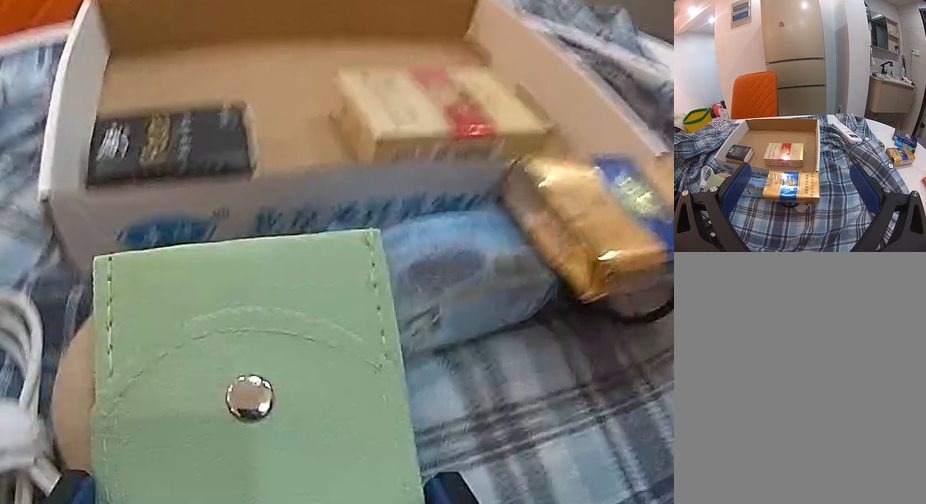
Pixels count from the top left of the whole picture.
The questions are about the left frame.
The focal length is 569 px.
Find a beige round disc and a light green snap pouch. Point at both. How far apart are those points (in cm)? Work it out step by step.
Beige round disc: at (77, 392), depth ~ 14.8 cm
Light green snap pouch: at (257, 456), depth ~ 11.3 cm
Gap across the image ~ 5.0 cm
Depth gap = 14.8 - 11.3 = 3.5 cm
Straight-line distance = sqrt(gap across the image**2 + depth gap**2) = sqrt(5.0**2 + 3.5**2) = 6.1 cm
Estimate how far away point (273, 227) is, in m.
0.19
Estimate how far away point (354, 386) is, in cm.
11.7
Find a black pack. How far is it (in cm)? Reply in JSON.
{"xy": [170, 143], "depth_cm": 20.7}
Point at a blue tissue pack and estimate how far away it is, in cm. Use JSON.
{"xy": [466, 281], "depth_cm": 16.3}
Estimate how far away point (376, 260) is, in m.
0.13
